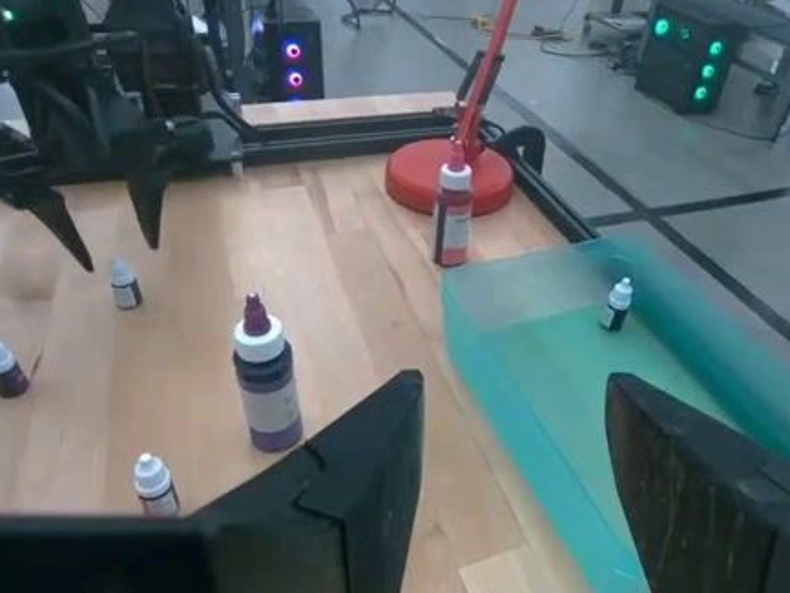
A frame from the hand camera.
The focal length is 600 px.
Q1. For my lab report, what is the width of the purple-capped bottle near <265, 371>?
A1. 3.1 cm

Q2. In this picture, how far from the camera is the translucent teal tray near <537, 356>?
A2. 48.5 cm

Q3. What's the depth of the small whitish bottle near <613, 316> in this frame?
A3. 50.7 cm

